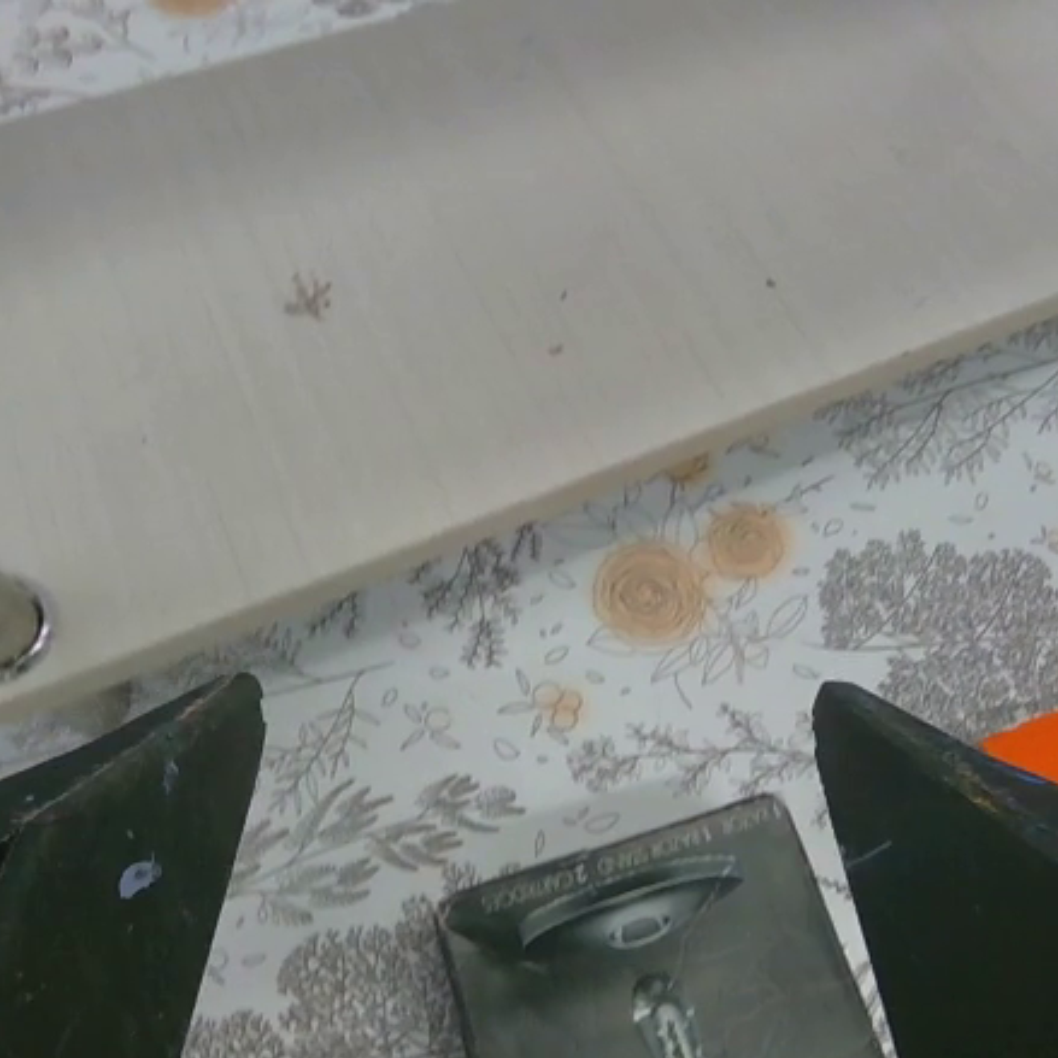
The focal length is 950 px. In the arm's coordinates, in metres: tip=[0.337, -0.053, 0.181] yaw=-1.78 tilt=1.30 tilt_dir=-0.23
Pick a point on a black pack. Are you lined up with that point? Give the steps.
Black pack: at (685, 1013)
Going straight down, the gripper lands at: (506, 856)
Error right in the image: about 0.043 m
Error up in the image: about -0.045 m
Image right, in the arm's axes = (cos(yaw), sin(yaw)) = (cos(-1.78), sin(-1.78)) = (-0.208, -0.978)
Image up, in the arm's axes = (-sin(yaw), cos(yaw)) = (0.978, -0.208)
Move = error right * image right + error up * image up = 0.043 * (-0.208, -0.978) + (-0.045) * (0.978, -0.208) = (-0.053, -0.033) m
Goal = tip + move = (0.337, -0.053) + (-0.053, -0.033) = (0.284, -0.086) m
Length of the move = sqrt((-0.053)^2 + (-0.033)^2) = 0.062 m
Lined up (within 0.02 m)? 0.062 >= 0.02, so no
